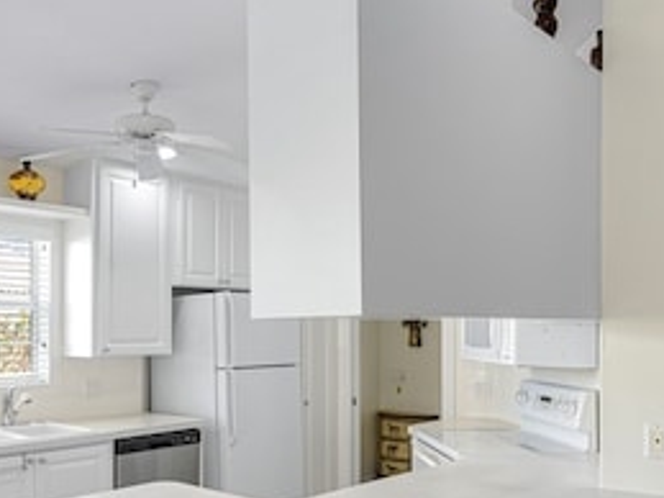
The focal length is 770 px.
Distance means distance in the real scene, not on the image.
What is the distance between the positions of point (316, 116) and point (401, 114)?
0.18 metres

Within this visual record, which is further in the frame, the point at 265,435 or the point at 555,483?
the point at 265,435

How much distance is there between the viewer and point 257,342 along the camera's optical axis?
15.9 ft

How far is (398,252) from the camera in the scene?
5.32 feet

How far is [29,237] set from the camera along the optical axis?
441 centimetres

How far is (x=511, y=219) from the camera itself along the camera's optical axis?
6.76ft

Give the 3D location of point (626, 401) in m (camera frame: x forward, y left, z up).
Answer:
(2.45, -0.88, -0.48)

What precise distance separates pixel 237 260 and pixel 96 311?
1156 mm

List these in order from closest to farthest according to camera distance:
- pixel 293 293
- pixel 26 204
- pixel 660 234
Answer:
pixel 293 293, pixel 660 234, pixel 26 204

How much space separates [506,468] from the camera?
278 centimetres

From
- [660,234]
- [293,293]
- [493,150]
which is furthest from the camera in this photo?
[660,234]

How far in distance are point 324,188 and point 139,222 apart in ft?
10.6

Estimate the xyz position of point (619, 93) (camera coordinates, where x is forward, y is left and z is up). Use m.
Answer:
(2.55, -0.86, 0.46)

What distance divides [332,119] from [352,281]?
0.33 metres

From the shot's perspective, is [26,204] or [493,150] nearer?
[493,150]

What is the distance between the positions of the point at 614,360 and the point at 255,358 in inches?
108

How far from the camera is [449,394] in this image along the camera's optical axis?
436cm

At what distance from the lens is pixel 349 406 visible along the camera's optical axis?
5790 millimetres

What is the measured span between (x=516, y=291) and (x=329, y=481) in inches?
154

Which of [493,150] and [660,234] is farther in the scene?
[660,234]

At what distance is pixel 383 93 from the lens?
1.60 metres

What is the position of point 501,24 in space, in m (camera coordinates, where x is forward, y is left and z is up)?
(2.02, -0.40, 0.54)

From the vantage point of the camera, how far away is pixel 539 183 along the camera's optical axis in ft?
7.26
